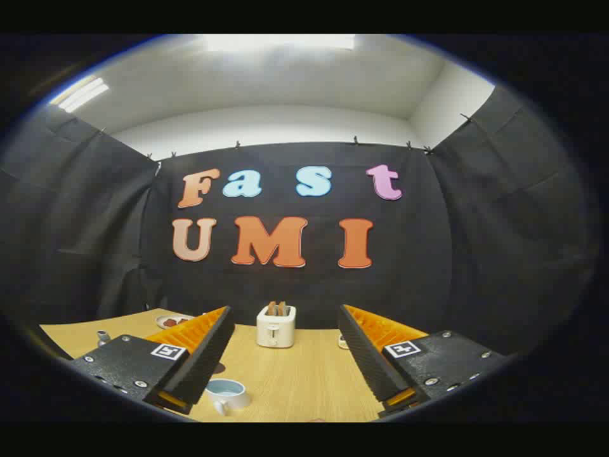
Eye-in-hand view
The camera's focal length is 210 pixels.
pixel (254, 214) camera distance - 106.1cm
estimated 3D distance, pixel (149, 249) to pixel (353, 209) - 126.2cm
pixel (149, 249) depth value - 105.7cm
